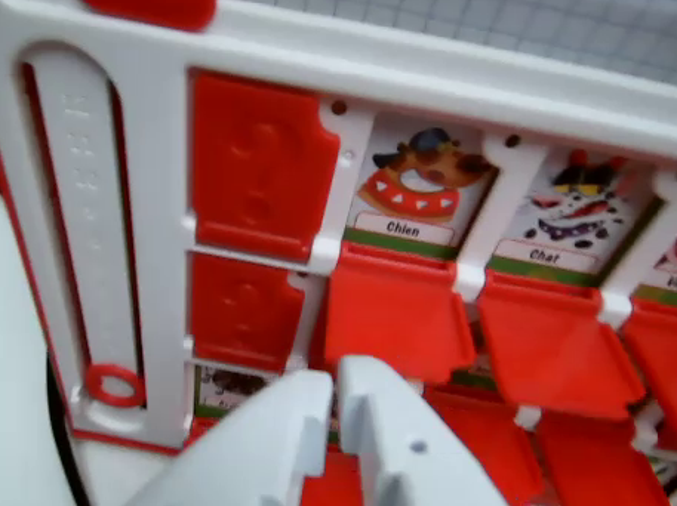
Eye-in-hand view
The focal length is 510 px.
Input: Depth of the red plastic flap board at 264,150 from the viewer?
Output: 3.8 inches
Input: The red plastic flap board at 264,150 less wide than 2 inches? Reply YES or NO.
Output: YES
